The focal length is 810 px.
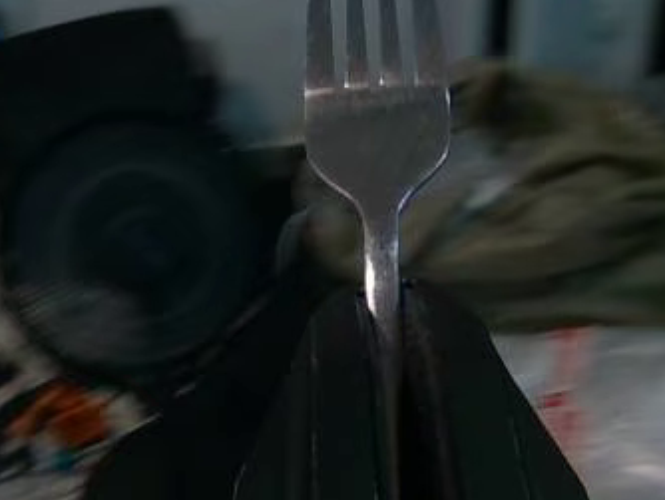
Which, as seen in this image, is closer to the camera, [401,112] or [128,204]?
[401,112]

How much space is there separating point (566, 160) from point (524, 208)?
0.126 m

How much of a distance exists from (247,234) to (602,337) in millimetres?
465

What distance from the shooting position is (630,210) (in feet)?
3.441

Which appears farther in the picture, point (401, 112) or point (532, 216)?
point (532, 216)

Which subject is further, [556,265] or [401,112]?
[556,265]

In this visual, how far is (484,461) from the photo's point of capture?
7.5 cm

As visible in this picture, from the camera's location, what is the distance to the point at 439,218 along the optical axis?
104.7 centimetres

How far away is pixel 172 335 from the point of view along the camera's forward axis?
3.194 feet

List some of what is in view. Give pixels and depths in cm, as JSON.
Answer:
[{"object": "fork", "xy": [377, 96], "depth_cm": 12.6}]

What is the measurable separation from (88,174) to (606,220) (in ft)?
2.083

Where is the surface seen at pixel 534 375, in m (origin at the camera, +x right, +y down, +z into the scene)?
(0.250, 0.155, 1.045)

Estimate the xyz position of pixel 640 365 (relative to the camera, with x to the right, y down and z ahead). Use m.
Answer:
(0.367, 0.137, 1.009)

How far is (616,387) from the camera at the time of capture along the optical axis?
39.41 inches

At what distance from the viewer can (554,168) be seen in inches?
43.80

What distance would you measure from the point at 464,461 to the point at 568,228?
995 millimetres

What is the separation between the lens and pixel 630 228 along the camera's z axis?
1.056 meters

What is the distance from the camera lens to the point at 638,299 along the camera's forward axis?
107.9cm
